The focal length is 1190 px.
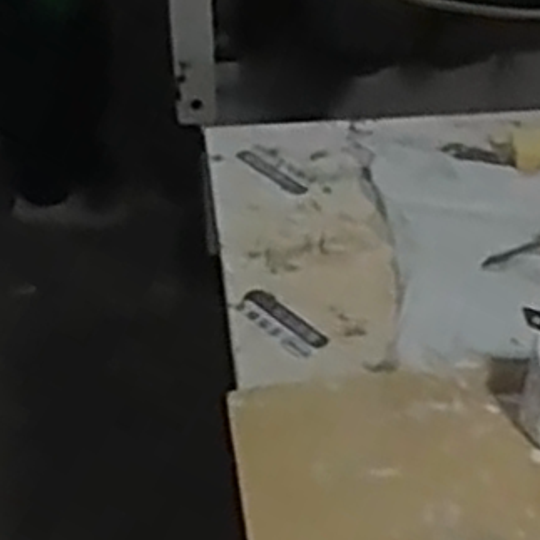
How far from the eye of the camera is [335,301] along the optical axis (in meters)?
0.90

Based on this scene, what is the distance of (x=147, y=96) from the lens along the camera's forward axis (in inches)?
89.94

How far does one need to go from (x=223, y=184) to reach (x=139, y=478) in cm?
124.5

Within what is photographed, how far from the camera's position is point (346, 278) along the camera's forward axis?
928 millimetres

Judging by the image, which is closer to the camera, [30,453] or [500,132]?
[500,132]

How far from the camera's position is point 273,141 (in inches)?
42.17

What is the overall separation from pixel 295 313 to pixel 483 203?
20.0 centimetres

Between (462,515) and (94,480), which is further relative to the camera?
(94,480)

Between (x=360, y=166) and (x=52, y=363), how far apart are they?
119.7 cm

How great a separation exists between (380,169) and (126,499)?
126.9 cm

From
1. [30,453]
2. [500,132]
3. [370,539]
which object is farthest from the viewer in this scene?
[30,453]

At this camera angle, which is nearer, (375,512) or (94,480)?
(375,512)

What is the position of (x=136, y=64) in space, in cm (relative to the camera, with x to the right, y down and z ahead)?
(-24.5, -38.2, 224.3)

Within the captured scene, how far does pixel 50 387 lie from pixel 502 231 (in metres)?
1.28

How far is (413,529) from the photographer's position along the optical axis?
0.72 m

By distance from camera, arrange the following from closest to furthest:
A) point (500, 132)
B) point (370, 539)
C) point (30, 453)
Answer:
point (370, 539), point (500, 132), point (30, 453)

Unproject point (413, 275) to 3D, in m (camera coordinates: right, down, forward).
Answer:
(0.112, 0.004, 0.918)

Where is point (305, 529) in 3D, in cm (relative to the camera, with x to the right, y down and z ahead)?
(2.2, 15.5, 71.6)

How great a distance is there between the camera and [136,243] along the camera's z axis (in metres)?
2.32

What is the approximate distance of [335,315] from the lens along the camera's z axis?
0.89m

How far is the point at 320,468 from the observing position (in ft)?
2.47

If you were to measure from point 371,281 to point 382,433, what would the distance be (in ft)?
0.58

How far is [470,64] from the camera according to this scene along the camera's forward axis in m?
1.99
